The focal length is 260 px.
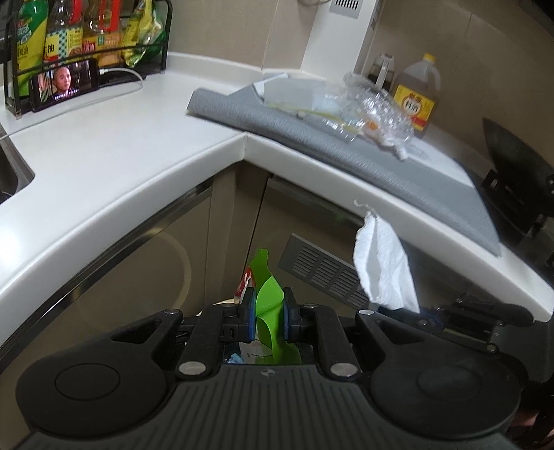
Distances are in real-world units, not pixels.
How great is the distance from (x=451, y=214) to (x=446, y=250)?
4.7 centimetres

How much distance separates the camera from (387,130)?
0.380 m

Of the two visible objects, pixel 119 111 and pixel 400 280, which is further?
pixel 119 111

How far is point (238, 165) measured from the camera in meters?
0.372

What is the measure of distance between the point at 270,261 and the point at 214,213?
0.146 meters

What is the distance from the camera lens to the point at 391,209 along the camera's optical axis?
0.927ft

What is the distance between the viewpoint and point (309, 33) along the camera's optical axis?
21.88 inches

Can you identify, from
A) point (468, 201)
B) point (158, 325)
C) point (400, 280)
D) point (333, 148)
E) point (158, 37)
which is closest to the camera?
point (158, 325)

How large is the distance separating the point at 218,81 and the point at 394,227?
499mm

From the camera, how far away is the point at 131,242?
233mm

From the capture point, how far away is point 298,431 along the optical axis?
0.039 meters

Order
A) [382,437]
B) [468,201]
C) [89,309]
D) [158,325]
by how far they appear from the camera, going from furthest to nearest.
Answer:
[468,201] > [89,309] > [158,325] > [382,437]

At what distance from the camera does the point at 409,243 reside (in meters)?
0.294

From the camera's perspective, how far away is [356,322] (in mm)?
90

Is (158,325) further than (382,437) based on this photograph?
Yes

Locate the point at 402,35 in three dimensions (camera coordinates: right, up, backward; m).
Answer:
(0.407, 0.600, -0.546)

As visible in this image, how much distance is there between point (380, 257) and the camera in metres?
0.164

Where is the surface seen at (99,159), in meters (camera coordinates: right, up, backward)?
(-0.179, 0.074, -0.219)

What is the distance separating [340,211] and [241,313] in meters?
0.265

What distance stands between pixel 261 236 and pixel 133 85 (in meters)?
0.432

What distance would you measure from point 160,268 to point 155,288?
33mm

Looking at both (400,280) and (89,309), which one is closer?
(400,280)

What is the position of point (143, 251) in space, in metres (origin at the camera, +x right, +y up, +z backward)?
(-0.140, -0.023, -0.259)
